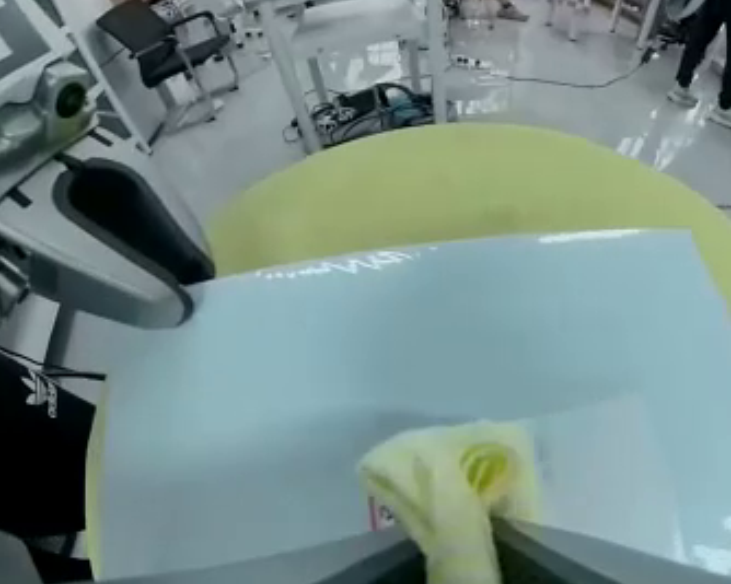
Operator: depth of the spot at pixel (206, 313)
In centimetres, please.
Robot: approximately 17.1 centimetres
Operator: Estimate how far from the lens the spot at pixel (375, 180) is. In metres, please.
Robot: approximately 0.286 metres
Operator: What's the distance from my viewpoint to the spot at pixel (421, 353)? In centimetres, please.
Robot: approximately 12.7 centimetres
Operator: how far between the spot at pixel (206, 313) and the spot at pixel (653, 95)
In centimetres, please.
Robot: approximately 278.2 centimetres
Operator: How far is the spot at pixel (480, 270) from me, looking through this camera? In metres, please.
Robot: approximately 0.136 metres
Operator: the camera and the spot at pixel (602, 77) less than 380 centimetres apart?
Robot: yes
